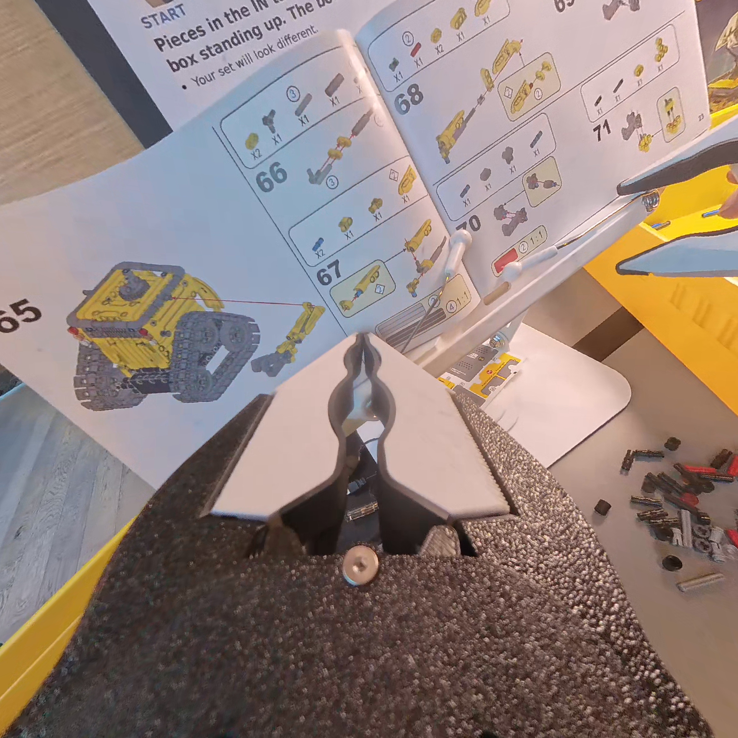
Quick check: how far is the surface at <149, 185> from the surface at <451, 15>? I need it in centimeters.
around 14.5 centimeters
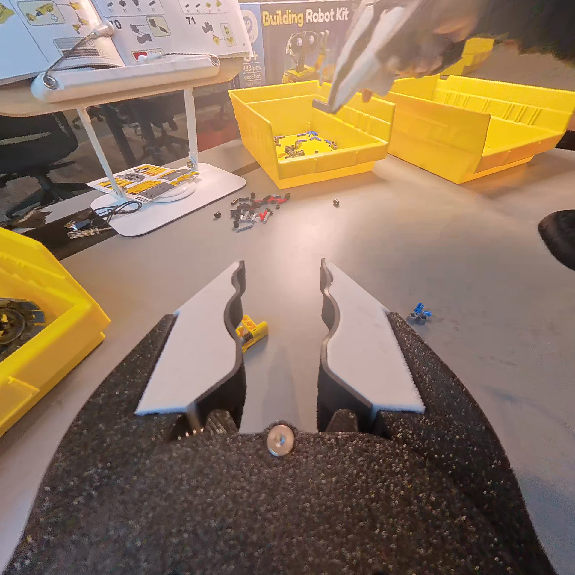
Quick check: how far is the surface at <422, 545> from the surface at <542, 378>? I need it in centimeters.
around 23.5 centimeters
